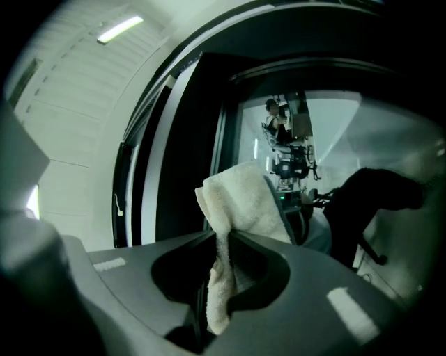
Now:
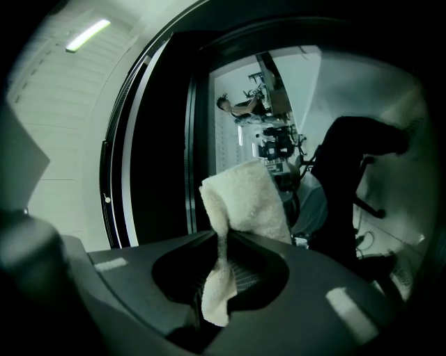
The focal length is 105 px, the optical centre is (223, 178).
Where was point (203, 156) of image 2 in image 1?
hidden
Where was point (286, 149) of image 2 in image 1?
[300, 171]
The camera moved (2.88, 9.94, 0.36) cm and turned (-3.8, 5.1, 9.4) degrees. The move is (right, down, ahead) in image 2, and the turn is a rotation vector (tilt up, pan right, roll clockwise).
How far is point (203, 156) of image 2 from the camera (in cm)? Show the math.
In image 1: hidden, so can't triangulate
Depth by eye ≈ 21.8 cm
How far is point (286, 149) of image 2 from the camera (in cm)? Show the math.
In image 1: (300, 171)
Lens distortion: too large to triangulate
Depth by eye ≈ 244.7 cm
